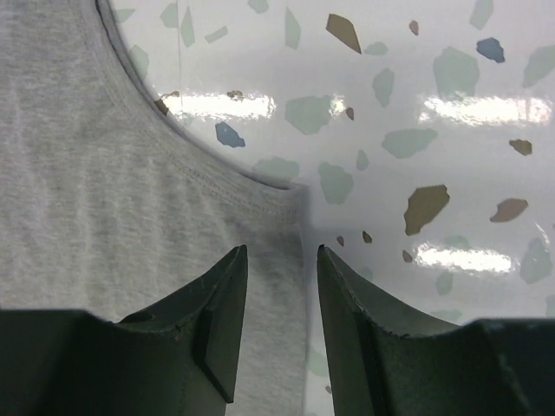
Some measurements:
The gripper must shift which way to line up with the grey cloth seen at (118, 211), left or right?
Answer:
The side of the gripper that the grey cloth seen at (118, 211) is on is the left.
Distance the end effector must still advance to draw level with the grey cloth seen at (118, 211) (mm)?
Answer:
Measured along the approach axis, the fingertips are short of the grey cloth seen at (118, 211) by 36mm.
